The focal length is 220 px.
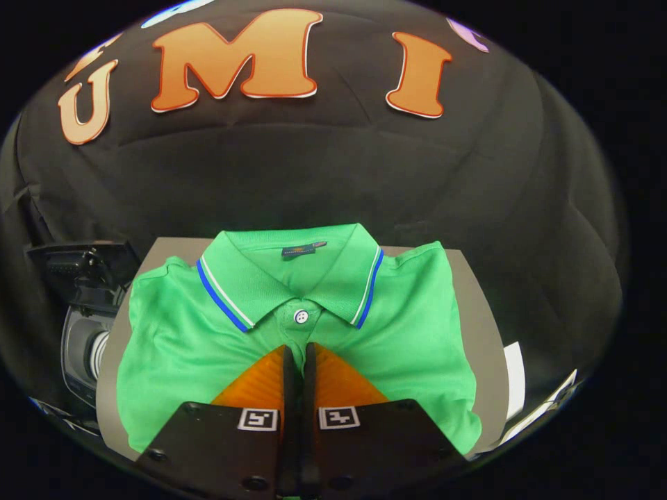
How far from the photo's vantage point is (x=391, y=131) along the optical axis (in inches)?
18.25

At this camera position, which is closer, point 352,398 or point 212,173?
point 352,398

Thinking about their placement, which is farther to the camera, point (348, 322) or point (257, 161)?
point (257, 161)

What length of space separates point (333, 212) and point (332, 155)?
0.632 ft

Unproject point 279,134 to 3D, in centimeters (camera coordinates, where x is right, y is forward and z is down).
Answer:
(-11.4, 44.3, -31.0)

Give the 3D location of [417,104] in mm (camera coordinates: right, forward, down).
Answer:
(223, 399, -401)

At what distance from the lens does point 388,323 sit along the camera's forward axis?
0.538ft

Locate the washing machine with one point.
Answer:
(85, 326)

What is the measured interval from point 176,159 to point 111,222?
43.4 cm

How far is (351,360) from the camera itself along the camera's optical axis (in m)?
0.136

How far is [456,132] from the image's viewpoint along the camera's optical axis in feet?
1.512

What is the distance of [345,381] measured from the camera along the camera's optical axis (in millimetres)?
92

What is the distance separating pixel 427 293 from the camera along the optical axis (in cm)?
18.0

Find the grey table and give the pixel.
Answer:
[486, 326]

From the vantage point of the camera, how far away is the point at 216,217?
587 mm

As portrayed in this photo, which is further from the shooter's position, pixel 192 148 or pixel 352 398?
pixel 192 148

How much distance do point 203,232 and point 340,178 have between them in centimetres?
45.8

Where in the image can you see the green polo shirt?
(294, 326)

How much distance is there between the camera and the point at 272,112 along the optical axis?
397 millimetres

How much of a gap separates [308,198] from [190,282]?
468 millimetres
